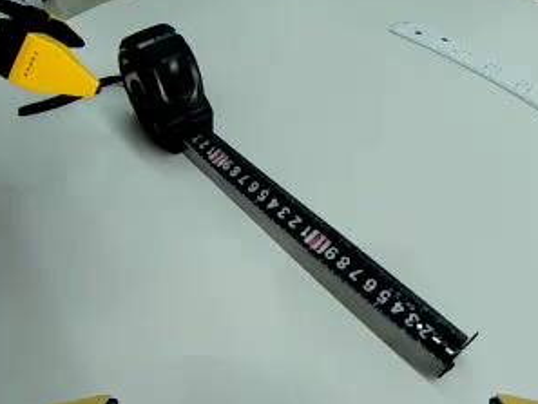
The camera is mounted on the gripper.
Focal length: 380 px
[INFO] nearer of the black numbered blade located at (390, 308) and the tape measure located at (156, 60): black numbered blade
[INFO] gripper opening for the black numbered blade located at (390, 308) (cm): 2.7
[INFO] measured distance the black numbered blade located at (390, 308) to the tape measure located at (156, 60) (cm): 21.7
